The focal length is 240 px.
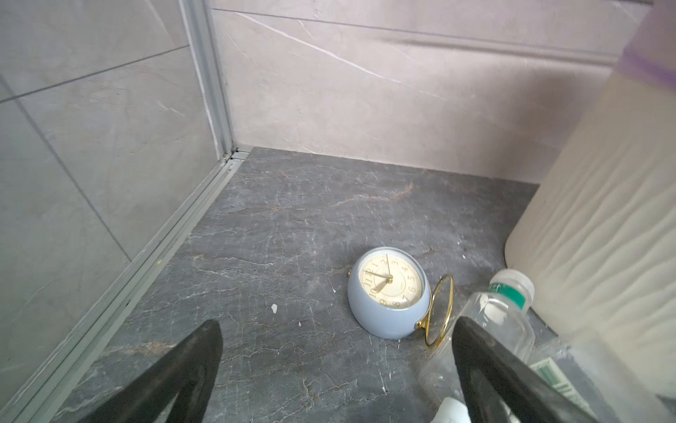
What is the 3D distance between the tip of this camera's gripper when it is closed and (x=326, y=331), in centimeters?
17.9

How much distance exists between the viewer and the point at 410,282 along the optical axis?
0.254 meters

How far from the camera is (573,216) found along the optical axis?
0.787ft

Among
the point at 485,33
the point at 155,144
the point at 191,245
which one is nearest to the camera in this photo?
the point at 191,245

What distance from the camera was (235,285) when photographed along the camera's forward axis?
28.4 centimetres

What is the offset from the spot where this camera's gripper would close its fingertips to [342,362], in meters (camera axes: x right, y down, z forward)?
(0.006, 0.099, 0.140)

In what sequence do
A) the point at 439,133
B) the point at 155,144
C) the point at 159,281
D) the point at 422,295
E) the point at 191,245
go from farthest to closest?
the point at 439,133 > the point at 155,144 > the point at 191,245 > the point at 159,281 > the point at 422,295

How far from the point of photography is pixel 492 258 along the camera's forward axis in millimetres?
344

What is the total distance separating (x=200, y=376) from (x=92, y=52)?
1.182 ft

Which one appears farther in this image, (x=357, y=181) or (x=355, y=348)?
(x=357, y=181)

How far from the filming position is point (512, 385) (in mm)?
64

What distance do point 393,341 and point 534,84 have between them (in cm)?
47.8

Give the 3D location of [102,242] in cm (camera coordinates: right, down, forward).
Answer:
(-30.2, 5.0, 30.3)

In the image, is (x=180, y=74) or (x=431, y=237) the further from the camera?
(x=180, y=74)

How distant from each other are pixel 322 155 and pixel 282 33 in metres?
0.228

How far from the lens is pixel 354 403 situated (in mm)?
212

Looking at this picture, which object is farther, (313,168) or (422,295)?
(313,168)

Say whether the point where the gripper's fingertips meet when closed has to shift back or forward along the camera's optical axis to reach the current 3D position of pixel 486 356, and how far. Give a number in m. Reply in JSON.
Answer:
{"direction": "back", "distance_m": 0.020}

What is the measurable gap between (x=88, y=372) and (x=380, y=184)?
428 mm

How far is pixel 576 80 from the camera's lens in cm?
41.2

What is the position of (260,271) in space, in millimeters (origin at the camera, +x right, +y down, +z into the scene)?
(-98, 84, 300)

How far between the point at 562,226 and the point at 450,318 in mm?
151

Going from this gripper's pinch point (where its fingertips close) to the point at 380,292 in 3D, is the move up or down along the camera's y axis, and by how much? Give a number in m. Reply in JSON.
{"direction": "down", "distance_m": 0.038}

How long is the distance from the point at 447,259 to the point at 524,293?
0.096 m

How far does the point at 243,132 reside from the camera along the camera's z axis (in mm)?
536

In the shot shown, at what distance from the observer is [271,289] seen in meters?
0.284

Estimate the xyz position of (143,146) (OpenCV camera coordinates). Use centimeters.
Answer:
(-28.3, -7.3, 34.4)
